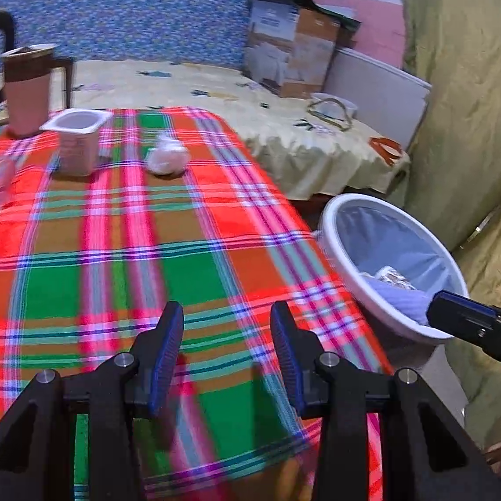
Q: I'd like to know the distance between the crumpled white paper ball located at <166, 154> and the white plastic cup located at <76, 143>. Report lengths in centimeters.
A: 9.7
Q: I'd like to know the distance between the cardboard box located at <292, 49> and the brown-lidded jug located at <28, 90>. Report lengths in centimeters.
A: 115.9
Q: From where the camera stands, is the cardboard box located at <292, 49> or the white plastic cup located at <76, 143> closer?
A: white plastic cup
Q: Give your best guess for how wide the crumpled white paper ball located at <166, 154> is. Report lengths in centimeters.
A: 4.3
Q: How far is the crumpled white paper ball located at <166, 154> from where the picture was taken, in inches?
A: 10.6
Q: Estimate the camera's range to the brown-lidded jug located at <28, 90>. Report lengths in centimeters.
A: 25.5
